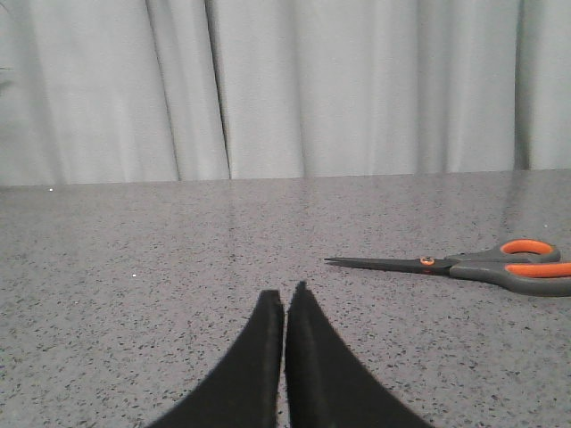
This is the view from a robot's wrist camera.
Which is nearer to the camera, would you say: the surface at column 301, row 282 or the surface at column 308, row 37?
the surface at column 301, row 282
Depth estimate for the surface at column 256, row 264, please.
37.2 cm
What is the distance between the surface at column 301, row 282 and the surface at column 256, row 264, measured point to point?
6.9 cm
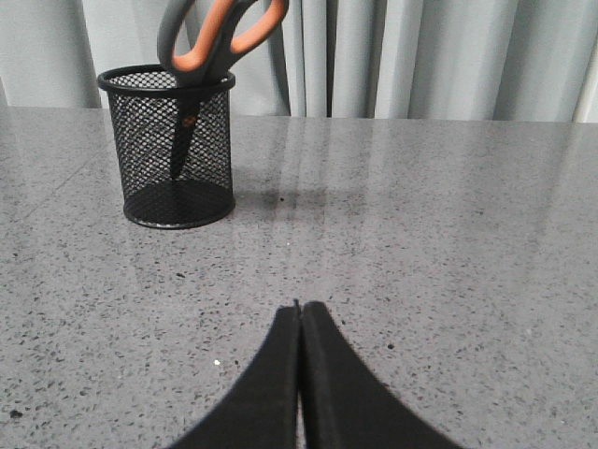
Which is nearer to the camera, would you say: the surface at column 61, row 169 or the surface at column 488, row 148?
the surface at column 61, row 169
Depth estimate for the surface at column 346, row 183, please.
40.0 cm
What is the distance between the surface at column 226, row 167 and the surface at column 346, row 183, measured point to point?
11.7 cm
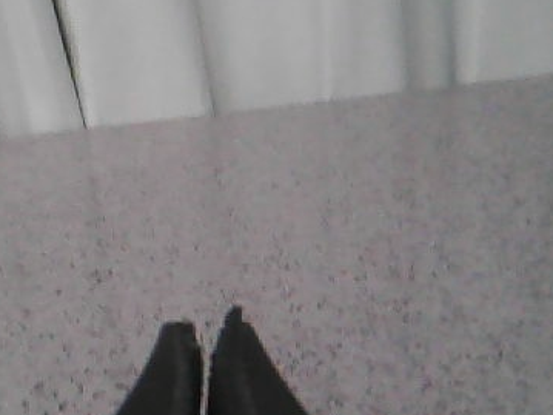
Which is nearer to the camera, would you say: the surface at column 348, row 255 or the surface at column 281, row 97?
the surface at column 348, row 255
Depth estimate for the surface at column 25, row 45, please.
56.5 cm
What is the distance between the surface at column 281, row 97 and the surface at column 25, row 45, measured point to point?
20.7 cm
